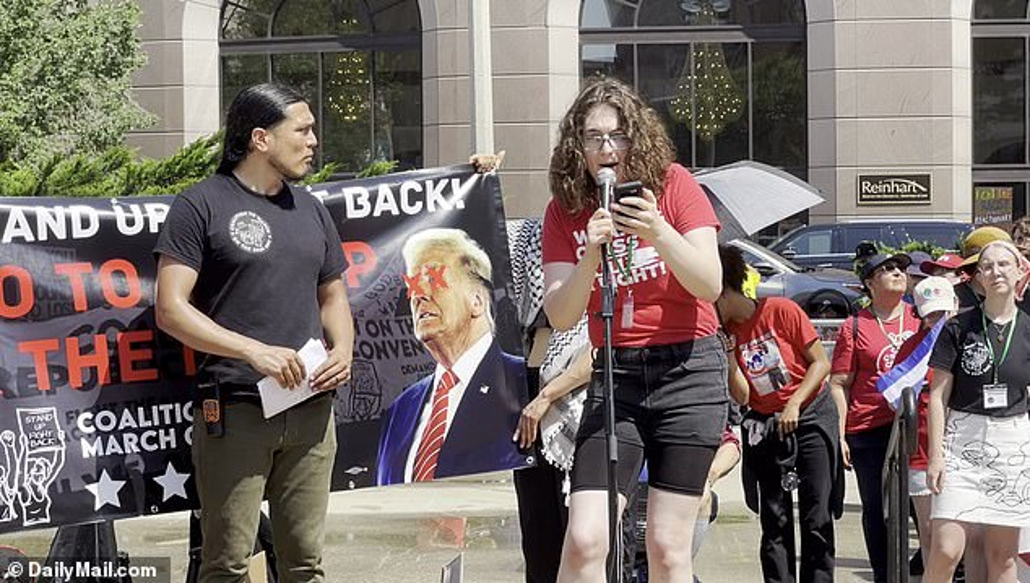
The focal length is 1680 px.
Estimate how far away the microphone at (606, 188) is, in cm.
500.8
